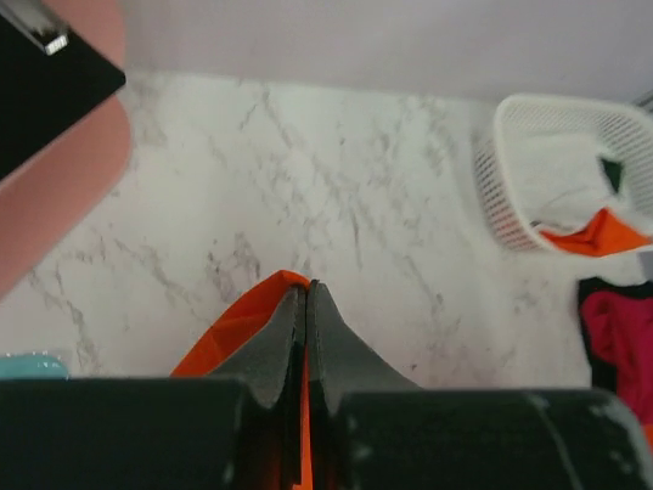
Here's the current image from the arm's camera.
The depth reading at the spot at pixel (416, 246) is 663 mm.
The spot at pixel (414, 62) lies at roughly 660 mm from the camera.
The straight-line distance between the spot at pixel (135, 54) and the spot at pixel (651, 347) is 796 mm.
